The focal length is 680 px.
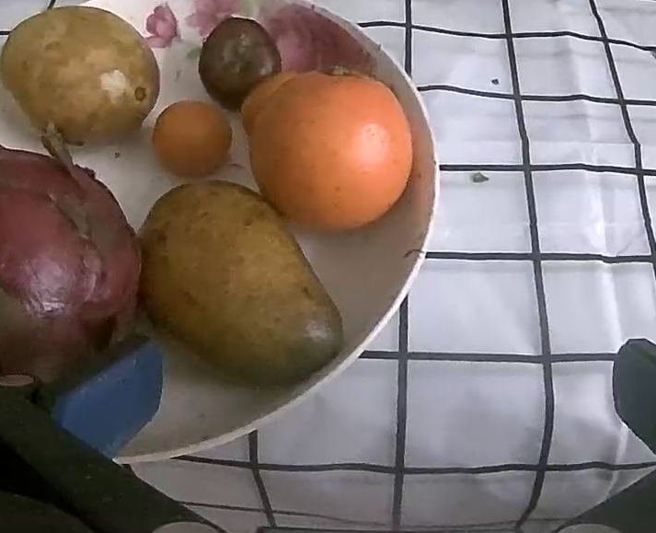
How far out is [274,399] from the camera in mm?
186

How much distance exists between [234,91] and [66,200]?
0.105 metres

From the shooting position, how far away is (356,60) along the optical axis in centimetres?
25.2

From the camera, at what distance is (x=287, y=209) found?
0.210m

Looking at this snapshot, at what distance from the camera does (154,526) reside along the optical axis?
6.3 centimetres

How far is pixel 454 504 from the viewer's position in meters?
0.194

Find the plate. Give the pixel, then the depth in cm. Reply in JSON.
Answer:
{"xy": [399, 273], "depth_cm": 19.8}

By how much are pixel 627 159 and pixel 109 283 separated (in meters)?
0.197

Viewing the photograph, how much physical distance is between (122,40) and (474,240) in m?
0.146

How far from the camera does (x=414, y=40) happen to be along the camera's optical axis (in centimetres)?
29.0

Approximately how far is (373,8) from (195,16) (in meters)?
0.083

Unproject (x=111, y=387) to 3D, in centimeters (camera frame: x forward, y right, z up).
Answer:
(11.3, -3.7, -2.1)

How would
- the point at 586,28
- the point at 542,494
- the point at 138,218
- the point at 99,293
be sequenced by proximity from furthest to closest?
the point at 586,28
the point at 138,218
the point at 542,494
the point at 99,293

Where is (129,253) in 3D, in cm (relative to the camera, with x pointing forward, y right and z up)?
(18.1, -5.4, 0.3)

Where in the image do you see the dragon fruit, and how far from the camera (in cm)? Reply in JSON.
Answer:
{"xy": [17, 264], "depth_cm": 15.5}

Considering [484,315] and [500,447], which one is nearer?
[500,447]

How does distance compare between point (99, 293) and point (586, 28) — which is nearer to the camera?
point (99, 293)

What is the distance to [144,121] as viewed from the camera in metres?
0.266

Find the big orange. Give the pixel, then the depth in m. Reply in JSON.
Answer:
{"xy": [332, 151], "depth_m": 0.198}

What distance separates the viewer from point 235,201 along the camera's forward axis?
202 mm
